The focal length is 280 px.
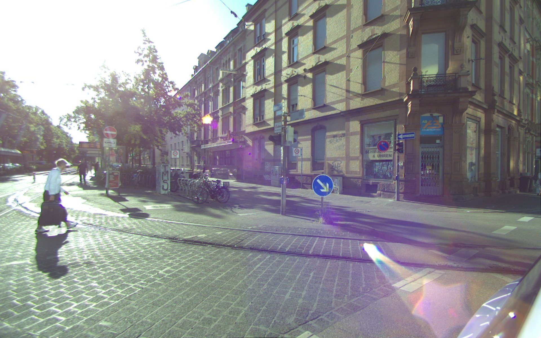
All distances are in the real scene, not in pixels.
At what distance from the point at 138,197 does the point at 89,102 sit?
27.8 meters

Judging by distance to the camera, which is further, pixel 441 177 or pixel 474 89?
pixel 441 177

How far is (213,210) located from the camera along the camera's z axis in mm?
10720

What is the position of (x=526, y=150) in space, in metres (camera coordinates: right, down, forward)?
(19.80, -1.12, 21.32)

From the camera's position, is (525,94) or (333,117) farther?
(525,94)

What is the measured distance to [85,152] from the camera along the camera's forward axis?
3007 centimetres

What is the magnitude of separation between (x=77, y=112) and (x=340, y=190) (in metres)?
31.9

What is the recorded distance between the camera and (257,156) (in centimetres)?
2709

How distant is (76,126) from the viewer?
35.3m

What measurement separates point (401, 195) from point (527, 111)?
1610 centimetres

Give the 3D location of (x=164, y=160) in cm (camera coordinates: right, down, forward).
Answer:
(-2432, -112, 6633)

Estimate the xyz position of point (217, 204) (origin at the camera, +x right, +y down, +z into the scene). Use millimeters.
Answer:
(-2232, 1686, 12712)

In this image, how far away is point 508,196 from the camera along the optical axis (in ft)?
47.9

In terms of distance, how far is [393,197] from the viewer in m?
14.4

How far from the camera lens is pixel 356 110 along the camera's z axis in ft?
53.2

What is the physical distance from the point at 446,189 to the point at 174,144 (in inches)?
2124

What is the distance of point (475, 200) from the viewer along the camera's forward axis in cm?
1296

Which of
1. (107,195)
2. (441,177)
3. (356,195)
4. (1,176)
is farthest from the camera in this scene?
(1,176)

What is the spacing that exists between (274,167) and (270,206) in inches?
445

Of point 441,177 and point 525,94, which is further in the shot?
point 525,94

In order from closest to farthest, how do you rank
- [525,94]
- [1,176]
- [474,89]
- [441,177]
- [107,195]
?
[474,89]
[441,177]
[107,195]
[525,94]
[1,176]

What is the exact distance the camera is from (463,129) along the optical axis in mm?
13114

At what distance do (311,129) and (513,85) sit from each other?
1320cm
